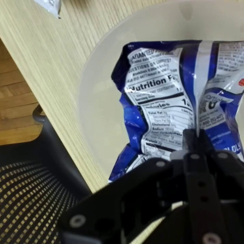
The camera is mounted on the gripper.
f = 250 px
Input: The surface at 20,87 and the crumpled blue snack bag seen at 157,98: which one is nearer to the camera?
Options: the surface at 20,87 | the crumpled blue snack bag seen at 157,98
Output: the crumpled blue snack bag seen at 157,98
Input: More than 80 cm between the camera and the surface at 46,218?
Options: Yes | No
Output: No
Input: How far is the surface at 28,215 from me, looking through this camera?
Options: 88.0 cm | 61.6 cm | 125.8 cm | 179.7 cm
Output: 61.6 cm
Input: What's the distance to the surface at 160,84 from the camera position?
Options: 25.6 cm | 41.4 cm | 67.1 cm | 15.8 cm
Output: 15.8 cm
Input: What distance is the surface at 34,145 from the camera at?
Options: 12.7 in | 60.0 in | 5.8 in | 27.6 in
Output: 27.6 in
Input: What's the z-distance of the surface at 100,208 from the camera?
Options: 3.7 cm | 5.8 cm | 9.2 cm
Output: 9.2 cm
